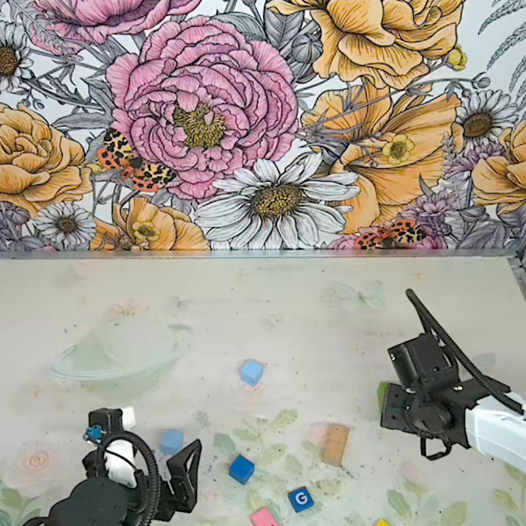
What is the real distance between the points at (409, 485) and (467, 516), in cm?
9.4
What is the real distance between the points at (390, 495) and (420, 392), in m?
0.26
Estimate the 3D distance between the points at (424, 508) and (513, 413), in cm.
35.6
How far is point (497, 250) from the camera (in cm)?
128.8
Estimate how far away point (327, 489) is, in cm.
90.6
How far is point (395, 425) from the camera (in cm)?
82.7
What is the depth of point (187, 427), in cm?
97.9
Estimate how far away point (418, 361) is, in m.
0.72
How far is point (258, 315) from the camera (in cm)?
113.7
